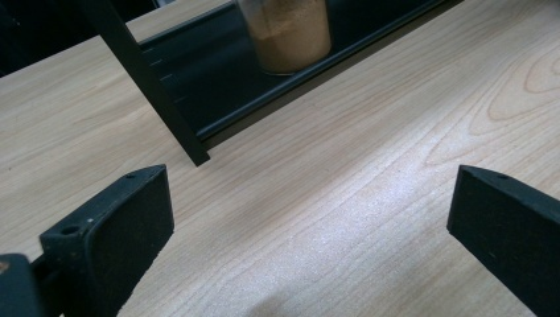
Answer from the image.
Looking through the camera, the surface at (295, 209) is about 11 cm away.
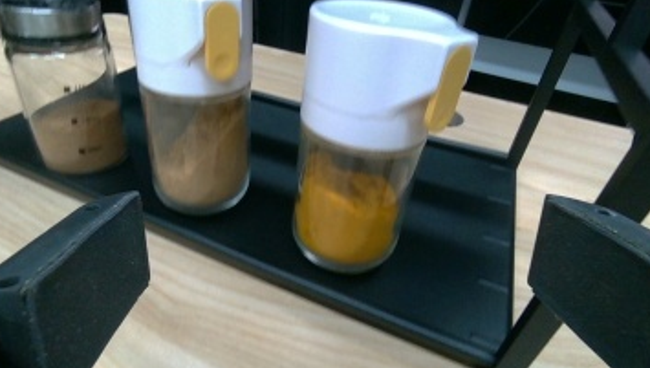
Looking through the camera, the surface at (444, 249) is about 22 cm away.
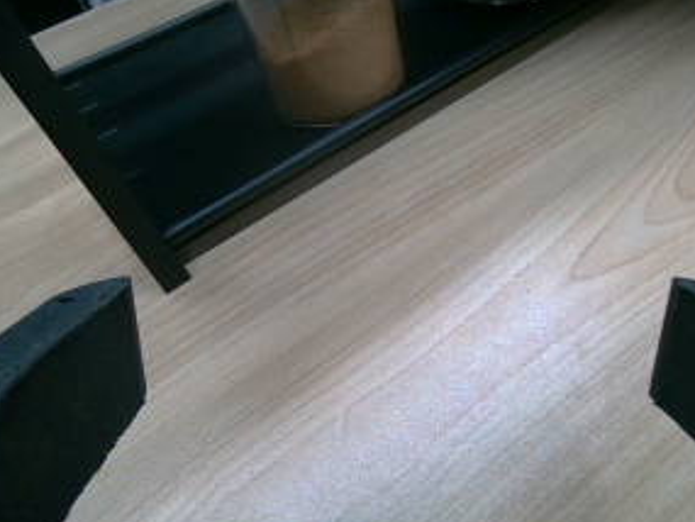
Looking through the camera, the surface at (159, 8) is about 32 cm away.
